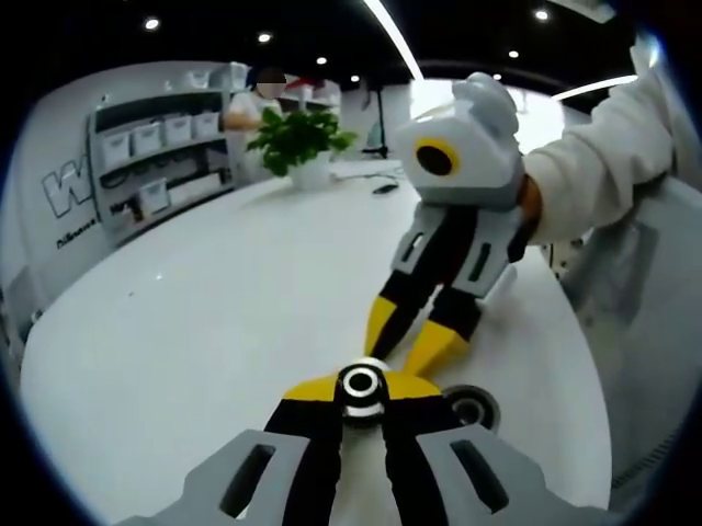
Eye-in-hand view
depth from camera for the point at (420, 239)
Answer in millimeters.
~168 millimeters.
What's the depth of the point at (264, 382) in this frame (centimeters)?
~14.1 centimeters.
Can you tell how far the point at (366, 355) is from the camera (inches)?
~5.8 inches.
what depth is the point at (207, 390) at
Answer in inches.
~5.1 inches.
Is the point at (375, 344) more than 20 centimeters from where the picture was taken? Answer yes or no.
No.
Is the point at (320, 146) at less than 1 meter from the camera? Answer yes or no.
Yes.
